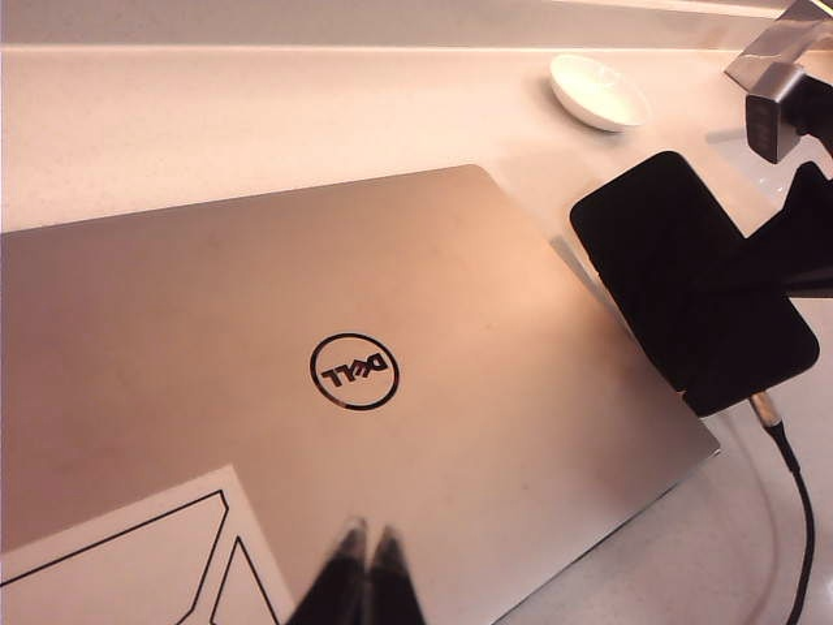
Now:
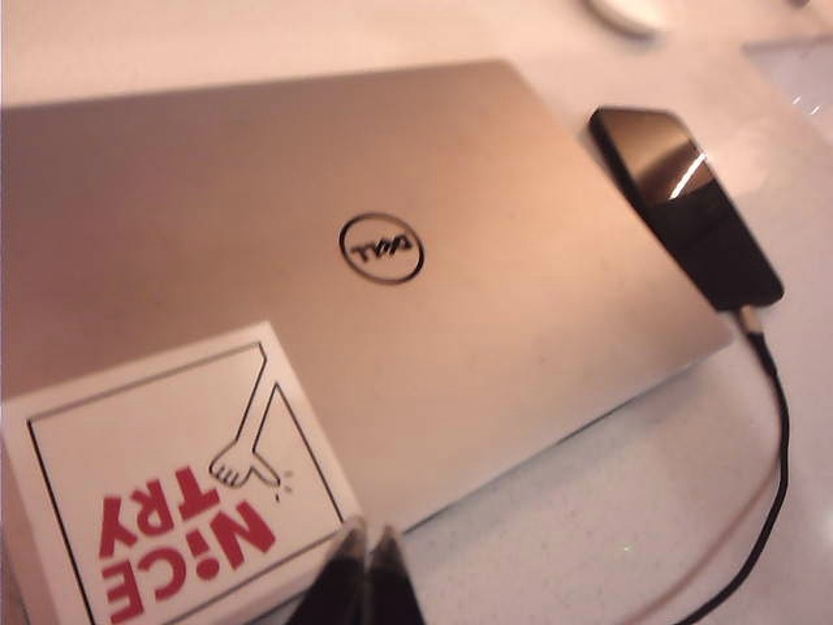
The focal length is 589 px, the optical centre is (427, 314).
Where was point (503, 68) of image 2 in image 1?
[473, 174]
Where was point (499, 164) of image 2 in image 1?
[474, 273]
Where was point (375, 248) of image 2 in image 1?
[347, 370]
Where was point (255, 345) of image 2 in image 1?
[216, 494]
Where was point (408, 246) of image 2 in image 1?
[382, 367]
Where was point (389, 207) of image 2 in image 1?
[362, 326]
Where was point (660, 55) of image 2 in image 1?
[630, 147]
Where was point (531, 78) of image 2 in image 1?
[504, 179]
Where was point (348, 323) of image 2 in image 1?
[318, 459]
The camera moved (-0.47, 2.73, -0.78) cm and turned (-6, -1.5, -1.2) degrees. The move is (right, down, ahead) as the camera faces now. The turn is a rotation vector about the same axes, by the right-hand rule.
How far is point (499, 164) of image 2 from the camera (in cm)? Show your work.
Same point in image 1: (474, 273)
Lens distortion: small
Corrected for the turn = (474, 273) rotated by (6, 1.5, 1.2) degrees = (492, 211)
Disparity in y = 211 - 164 = 47 px
Pixels from centre = 211 - 314 = -103 px
Depth = (focal length × move down - pixels from centre × move ahead) / disparity = (589 × 2.73 - (-103) × (-0.78)) / 47 = (1607.97 - 80.34) / 47 = 1527.63 / 47 = 32.5 cm
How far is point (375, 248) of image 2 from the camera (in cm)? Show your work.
Same point in image 1: (347, 370)
Lens distortion: small
Corrected for the turn = (347, 370) rotated by (6, 1.5, 1.2) degrees = (362, 307)
Disparity in y = 307 - 248 = 59 px
Pixels from centre = 307 - 314 = -7 px
Depth = (focal length × move down - pixels from centre × move ahead) / disparity = (589 × 2.73 - (-7) × (-0.78)) / 59 = (1607.97 - 5.46) / 59 = 1602.51 / 59 = 27.2 cm
